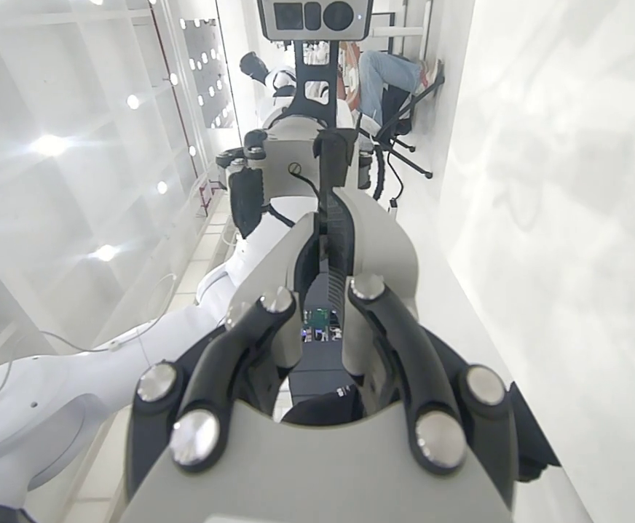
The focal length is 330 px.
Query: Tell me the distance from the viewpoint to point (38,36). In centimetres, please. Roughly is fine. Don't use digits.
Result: three hundred thirty-nine centimetres
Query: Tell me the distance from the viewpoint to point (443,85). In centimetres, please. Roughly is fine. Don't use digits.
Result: one hundred eighty-five centimetres
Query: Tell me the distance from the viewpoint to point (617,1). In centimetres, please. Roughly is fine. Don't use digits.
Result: sixteen centimetres
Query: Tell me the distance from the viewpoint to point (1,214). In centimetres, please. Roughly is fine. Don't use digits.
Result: three hundred thirty-nine centimetres
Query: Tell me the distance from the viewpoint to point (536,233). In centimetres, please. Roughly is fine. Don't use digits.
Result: twenty-six centimetres
